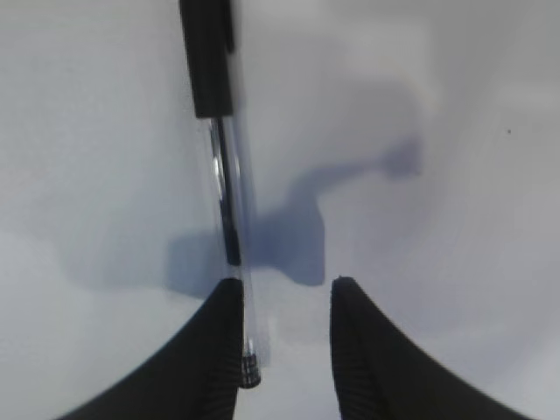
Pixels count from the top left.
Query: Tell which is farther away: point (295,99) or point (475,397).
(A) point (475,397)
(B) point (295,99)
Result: (B)
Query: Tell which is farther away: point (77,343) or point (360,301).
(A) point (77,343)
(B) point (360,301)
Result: (A)
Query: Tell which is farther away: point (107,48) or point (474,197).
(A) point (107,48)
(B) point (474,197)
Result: (B)
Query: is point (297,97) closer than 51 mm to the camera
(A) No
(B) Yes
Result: (A)
